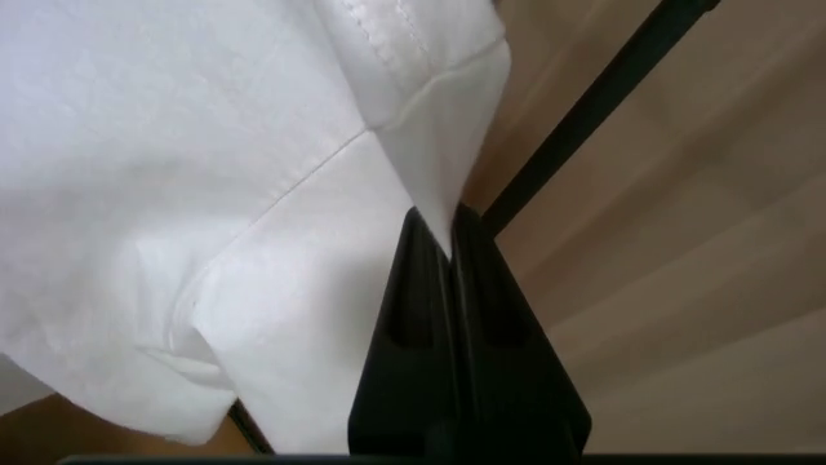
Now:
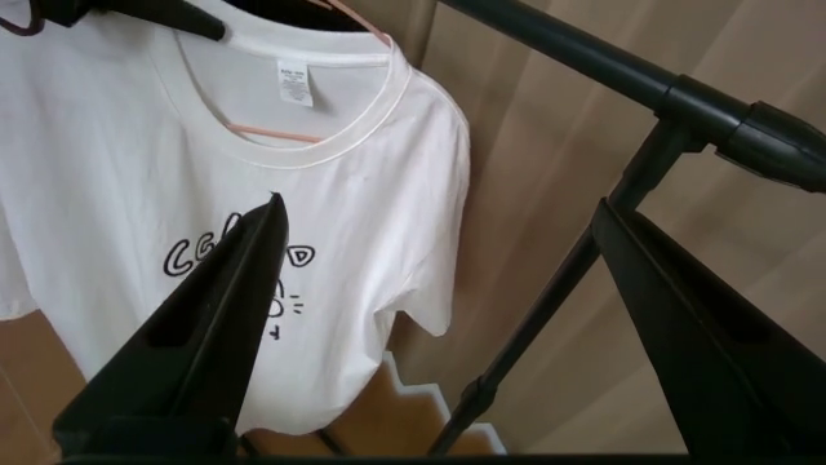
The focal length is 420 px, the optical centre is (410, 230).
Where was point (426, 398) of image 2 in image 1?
hidden
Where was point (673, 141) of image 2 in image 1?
moved
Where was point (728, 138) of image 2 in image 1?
moved
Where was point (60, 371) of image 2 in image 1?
out of view
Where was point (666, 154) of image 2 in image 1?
moved
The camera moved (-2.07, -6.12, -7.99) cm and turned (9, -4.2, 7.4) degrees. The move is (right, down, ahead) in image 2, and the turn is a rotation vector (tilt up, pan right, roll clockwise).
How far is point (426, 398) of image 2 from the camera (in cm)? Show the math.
In image 1: hidden, so can't triangulate
Depth by eye ≈ 124.7 cm
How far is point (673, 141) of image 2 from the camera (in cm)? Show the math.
In image 1: it moved, so can't triangulate
Depth by eye ≈ 24.7 cm
